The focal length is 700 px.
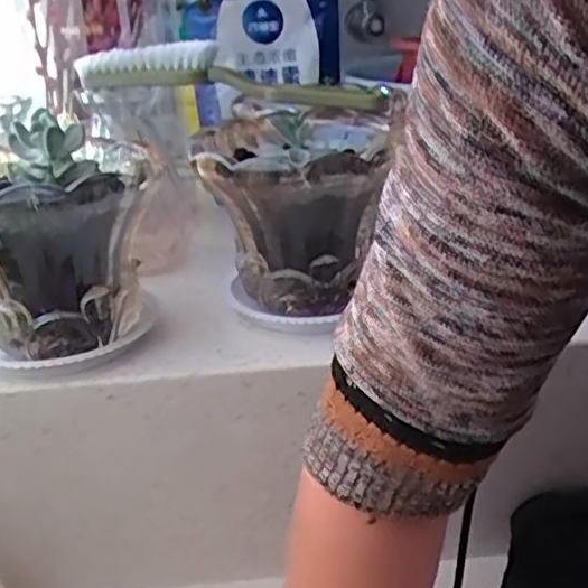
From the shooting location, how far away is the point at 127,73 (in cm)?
54.8

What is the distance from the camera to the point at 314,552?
0.36 metres

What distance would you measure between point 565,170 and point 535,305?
0.06 meters

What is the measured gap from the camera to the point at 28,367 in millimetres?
439

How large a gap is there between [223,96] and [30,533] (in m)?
0.45

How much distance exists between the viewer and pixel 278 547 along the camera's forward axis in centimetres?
50.7

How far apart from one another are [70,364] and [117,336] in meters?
0.04

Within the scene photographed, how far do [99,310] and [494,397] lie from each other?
0.26 meters

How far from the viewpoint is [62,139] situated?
426 mm

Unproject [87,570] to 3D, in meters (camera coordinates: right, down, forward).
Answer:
(-0.151, 0.203, 0.512)

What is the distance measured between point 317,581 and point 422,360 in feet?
0.45

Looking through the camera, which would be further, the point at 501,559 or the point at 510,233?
the point at 501,559

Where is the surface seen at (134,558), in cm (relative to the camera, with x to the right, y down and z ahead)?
(-11.7, 19.4, 51.3)

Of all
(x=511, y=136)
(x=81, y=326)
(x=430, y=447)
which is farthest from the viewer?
(x=81, y=326)

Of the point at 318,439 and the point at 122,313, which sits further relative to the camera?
the point at 122,313

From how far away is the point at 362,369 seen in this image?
1.050ft

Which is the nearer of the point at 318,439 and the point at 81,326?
the point at 318,439

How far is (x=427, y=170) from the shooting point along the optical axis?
0.27 m

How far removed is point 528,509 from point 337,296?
20.8cm

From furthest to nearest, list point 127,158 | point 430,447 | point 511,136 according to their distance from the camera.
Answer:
point 127,158 > point 430,447 > point 511,136

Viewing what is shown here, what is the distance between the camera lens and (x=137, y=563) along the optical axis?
1.687 feet

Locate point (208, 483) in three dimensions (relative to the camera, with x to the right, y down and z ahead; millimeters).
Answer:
(-60, 134, 494)

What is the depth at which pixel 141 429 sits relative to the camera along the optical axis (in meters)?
0.47
